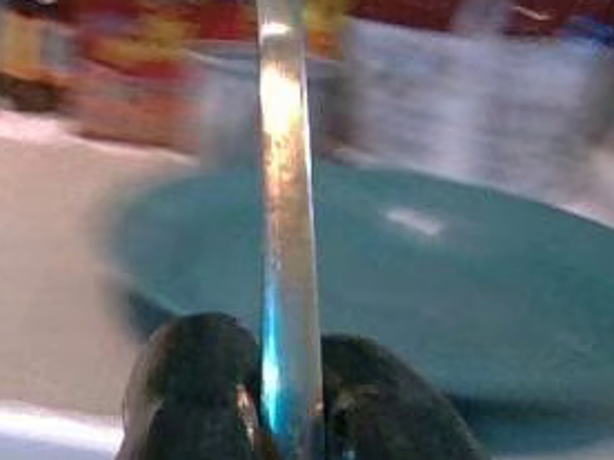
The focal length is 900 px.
Give me the depth of the surface at <130, 74>.
A. 26.0 centimetres B. 56.9 centimetres
B
Which is nearer in depth, the surface at <43, 63> or the surface at <279, 276>?
A. the surface at <279, 276> B. the surface at <43, 63>
A
Calculate the distance from the surface at <130, 74> to the surface at <43, 63>.
A. 8.4 centimetres B. 13.0 centimetres
A
